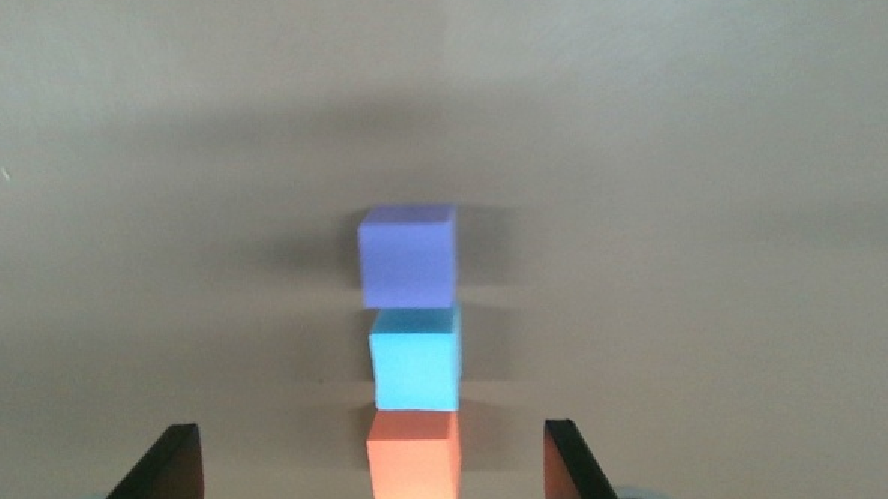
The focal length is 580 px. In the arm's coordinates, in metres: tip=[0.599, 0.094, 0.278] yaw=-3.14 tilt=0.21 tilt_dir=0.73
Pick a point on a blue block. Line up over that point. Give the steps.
Blue block: at (405, 240)
Spot straight below the gripper: (444, 227)
Gap right in the picture ≈ -0.025 m
Gap up in the picture ≈ -0.010 m
Picture right, in the arm's axes = (cos(yaw), sin(yaw)) = (cos(-3.14), sin(-3.14)) = (-1.000, -0.002)
Picture up, in the arm's axes = (-sin(yaw), cos(yaw)) = (0.002, -1.000)
Move = gap right × picture right + gap up × picture up = -0.025 × (-1.000, -0.002) + (-0.010) × (0.002, -1.000) = (0.025, 0.010) m
New position = tip + move = (0.599, 0.094) + (0.025, 0.010) = (0.624, 0.104) m
Length of the move = √(0.025² + 0.010²) = 0.027 m
Lined up before the move (within 0.02 m)? 0.027 ≥ 0.02, so no
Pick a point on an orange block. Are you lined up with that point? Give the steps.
Orange block: at (413, 445)
Spot straight below the gripper: (444, 227)
Gap right in the picture ≈ -0.022 m
Gap up in the picture ≈ -0.169 m
Picture right, in the arm's axes = (cos(yaw), sin(yaw)) = (cos(-3.14), sin(-3.14)) = (-1.000, -0.002)
Picture up, in the arm's axes = (-sin(yaw), cos(yaw)) = (0.002, -1.000)
Move = gap right × picture right + gap up × picture up = -0.022 × (-1.000, -0.002) + (-0.169) × (0.002, -1.000) = (0.022, 0.169) m
New position = tip + move = (0.599, 0.094) + (0.022, 0.169) = (0.621, 0.263) m
Length of the move = √(0.022² + 0.169²) = 0.170 m
Lined up (within 0.02 m)? 0.170 ≥ 0.02, so no
